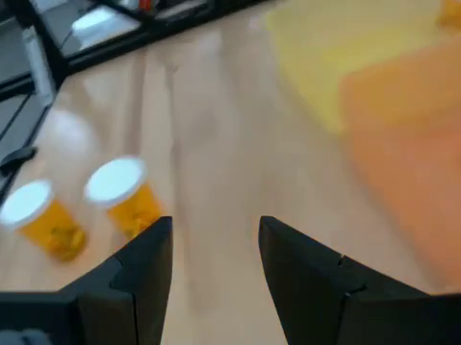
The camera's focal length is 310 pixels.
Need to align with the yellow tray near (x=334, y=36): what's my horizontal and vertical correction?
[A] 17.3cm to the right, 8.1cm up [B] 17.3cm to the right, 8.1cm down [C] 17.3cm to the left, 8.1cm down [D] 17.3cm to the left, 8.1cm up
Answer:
[A]
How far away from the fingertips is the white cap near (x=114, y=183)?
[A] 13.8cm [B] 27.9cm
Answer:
[A]
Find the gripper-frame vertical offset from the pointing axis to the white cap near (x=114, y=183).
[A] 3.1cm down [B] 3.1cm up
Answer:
[A]
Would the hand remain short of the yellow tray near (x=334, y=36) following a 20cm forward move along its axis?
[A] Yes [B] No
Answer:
[A]
